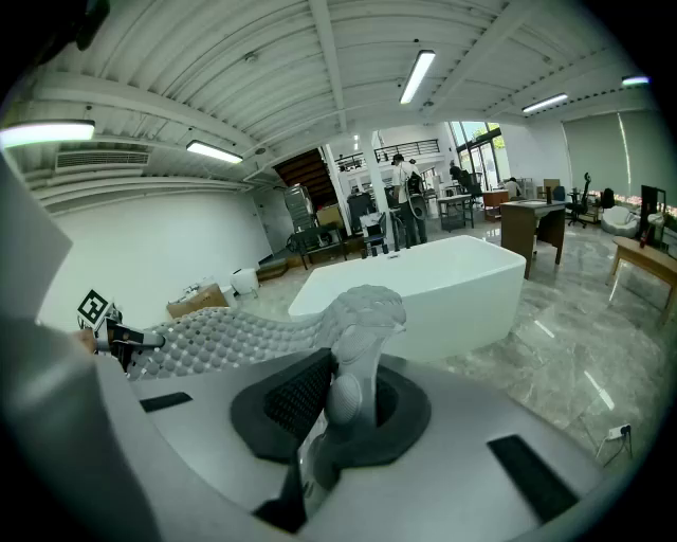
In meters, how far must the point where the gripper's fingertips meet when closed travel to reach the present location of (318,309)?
0.765

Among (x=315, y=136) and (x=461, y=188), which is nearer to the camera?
(x=315, y=136)

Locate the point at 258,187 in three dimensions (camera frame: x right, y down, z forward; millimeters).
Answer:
(-2411, -2470, 4391)

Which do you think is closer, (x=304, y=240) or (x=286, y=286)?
(x=286, y=286)

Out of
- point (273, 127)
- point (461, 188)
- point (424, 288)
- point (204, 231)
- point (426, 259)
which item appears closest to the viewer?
point (424, 288)

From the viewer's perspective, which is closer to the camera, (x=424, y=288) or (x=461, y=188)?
(x=424, y=288)

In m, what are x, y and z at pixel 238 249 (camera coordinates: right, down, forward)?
(-2.447, -0.451, 3.634)

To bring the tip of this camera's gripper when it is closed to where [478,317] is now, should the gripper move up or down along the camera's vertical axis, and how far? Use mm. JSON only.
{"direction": "down", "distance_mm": 228}

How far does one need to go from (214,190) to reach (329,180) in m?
2.949

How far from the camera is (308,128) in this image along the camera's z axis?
8.729 ft

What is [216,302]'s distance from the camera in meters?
2.002

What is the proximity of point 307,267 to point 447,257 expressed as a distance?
2.975 metres

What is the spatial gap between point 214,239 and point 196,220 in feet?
1.840

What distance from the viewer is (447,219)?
312.0cm

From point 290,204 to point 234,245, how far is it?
170.1cm

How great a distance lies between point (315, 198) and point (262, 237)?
6.676 feet

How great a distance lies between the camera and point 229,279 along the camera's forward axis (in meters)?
3.182

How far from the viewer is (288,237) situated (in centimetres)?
502.5

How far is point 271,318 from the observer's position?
200.3 centimetres

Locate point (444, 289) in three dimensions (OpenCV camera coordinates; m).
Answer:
(0.519, 0.106, 0.675)

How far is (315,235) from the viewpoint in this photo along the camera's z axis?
11.391 feet

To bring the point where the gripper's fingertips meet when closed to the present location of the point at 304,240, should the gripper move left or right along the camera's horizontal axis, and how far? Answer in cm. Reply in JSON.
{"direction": "left", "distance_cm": 75.3}

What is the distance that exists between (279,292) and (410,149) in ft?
19.576

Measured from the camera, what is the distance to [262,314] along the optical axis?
7.058 feet

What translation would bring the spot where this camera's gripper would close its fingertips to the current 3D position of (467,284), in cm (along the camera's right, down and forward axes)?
(64.2, 2.9, 54.1)

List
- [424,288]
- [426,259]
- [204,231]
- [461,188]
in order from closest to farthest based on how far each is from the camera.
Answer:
[424,288] < [426,259] < [204,231] < [461,188]

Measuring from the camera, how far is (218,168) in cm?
261.0
